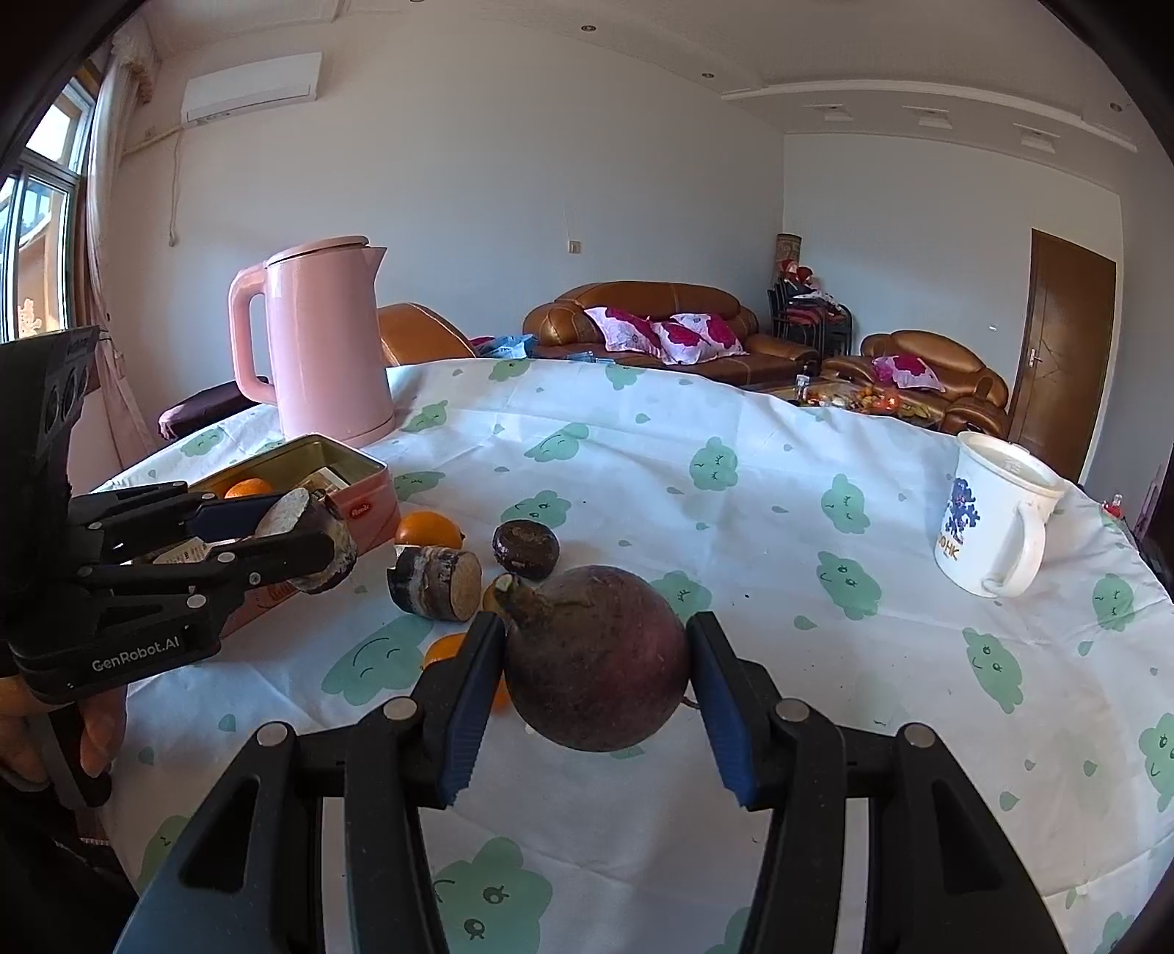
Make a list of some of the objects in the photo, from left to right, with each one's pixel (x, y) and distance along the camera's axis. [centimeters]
- pink electric kettle: [329, 373], 39.2 cm
- brown leather sofa: [411, 333], 131.1 cm
- orange fruit: [423, 528], 24.9 cm
- orange fruit: [446, 647], 17.3 cm
- brown leather sofa: [562, 326], 245.3 cm
- pink and white pillow: [621, 330], 239.9 cm
- pink and white pillow: [681, 344], 256.7 cm
- pink and white pillow: [712, 328], 285.7 cm
- pink and white pillow: [905, 371], 256.4 cm

